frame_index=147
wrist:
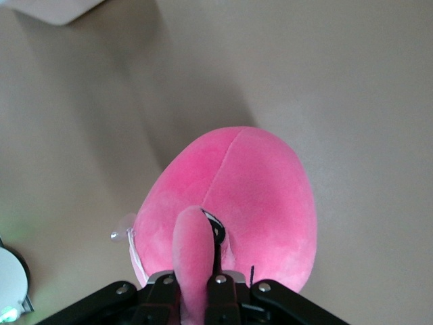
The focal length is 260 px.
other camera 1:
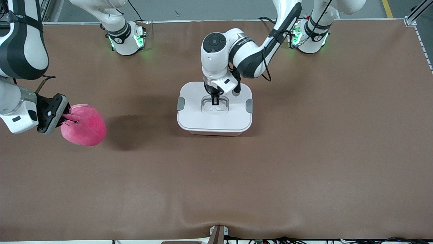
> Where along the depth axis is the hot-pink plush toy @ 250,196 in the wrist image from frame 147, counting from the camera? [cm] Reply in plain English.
Approximately 18.5 centimeters.
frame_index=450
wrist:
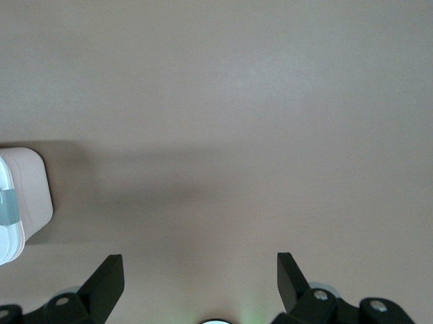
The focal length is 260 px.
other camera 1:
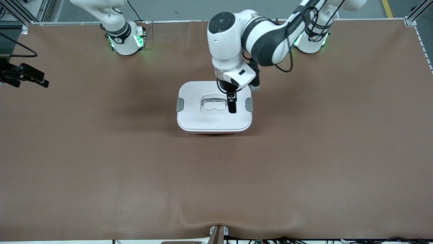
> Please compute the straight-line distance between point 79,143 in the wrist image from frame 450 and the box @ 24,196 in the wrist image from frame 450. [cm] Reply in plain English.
Roughly 15.7 centimeters.
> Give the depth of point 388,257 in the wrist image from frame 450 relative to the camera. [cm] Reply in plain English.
63.9 centimeters, roughly.
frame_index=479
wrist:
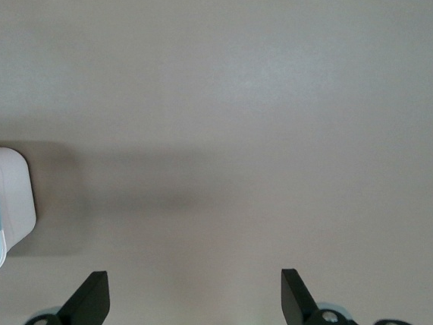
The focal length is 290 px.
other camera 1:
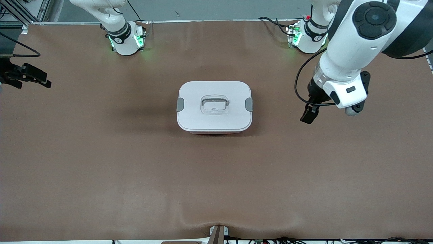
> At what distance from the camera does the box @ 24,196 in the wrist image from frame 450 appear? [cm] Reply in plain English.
Roughly 52.2 centimeters.
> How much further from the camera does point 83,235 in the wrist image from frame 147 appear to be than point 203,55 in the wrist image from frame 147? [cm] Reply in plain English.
Just about 8.3 centimeters.
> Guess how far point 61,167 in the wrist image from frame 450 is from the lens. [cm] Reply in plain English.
About 62.0 centimeters.
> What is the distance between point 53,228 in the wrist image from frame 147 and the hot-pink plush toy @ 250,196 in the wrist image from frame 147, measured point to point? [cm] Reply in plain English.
Approximately 52.1 centimeters.
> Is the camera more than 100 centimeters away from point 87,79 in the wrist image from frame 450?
No.
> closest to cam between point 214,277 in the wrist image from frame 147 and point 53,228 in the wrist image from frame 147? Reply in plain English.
Point 214,277 in the wrist image from frame 147, by the look of it.
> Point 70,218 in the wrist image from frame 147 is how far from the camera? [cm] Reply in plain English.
The camera is 52.9 centimeters from point 70,218 in the wrist image from frame 147.
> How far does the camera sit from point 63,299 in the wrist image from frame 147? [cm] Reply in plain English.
55.6 centimeters or so.
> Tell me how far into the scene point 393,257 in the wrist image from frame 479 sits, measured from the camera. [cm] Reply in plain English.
63.6 centimeters, roughly.
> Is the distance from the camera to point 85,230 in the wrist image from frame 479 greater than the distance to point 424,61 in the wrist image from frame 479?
Yes.
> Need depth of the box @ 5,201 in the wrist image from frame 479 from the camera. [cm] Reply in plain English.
51.9 centimeters or so.
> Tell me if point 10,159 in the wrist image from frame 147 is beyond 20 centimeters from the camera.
Yes.
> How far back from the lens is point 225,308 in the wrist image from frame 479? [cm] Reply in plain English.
About 67.4 centimeters.
